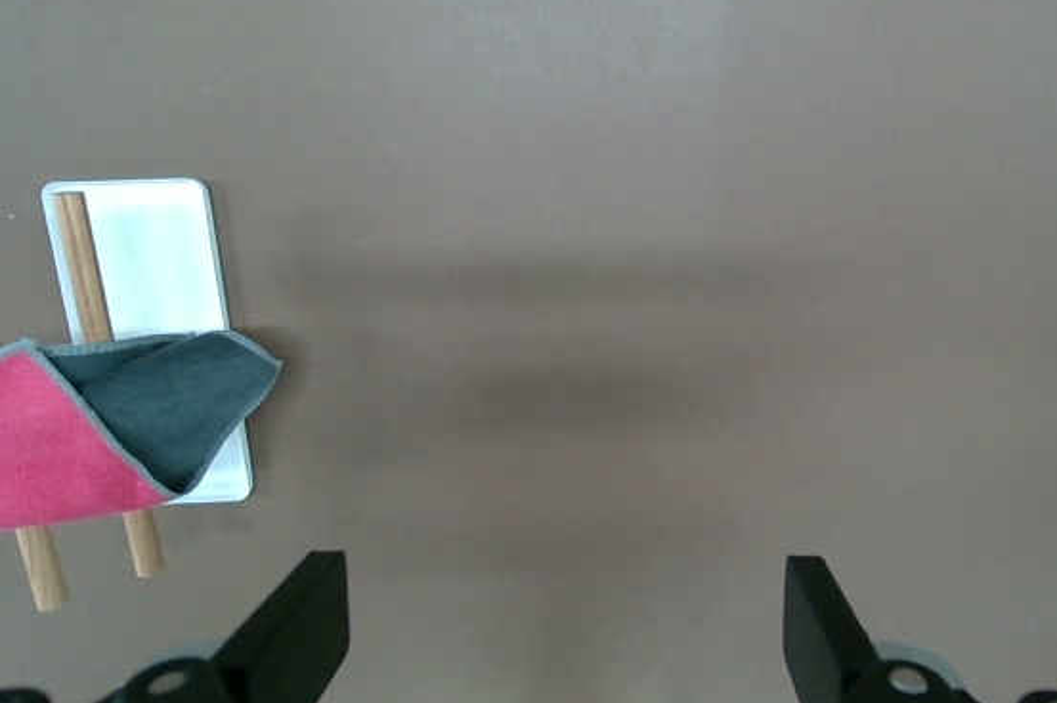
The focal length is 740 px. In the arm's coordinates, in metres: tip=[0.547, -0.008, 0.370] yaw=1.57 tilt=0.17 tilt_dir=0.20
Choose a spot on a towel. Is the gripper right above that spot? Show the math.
Towel: pixel (117, 425)
Where the gripper would land: (583, 243)
Gap right in the image ≈ -0.268 m
Gap up in the image ≈ -0.073 m
Image right, in the arm's axes = (cos(yaw), sin(yaw)) = (cos(1.57), sin(1.57)) = (0.001, 1.000)
Image up, in the arm's axes = (-sin(yaw), cos(yaw)) = (-1.000, 0.001)
Move = gap right × image right + gap up × image up = -0.268 × (0.001, 1.000) + (-0.073) × (-1.000, 0.001) = (0.073, -0.268) m
Goal = tip + move = (0.547, -0.008) + (0.073, -0.268) = (0.620, -0.276) m
Length of the move = √(0.073² + (-0.268)²) = 0.278 m
Lined up (within 0.02 m)? 0.278 ≥ 0.02, so no
